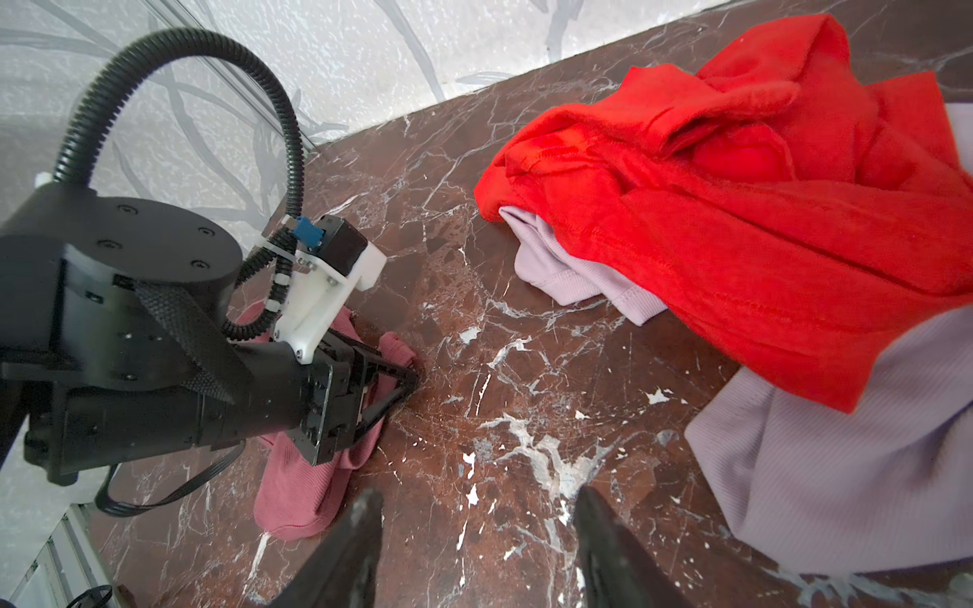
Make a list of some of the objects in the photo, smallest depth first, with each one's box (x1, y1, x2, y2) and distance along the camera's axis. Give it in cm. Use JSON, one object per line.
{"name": "red cloth", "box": [475, 15, 973, 412], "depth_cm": 14.4}
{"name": "red cloth", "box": [239, 302, 416, 541], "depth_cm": 26.5}
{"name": "light purple cloth", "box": [499, 206, 667, 326], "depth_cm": 28.3}

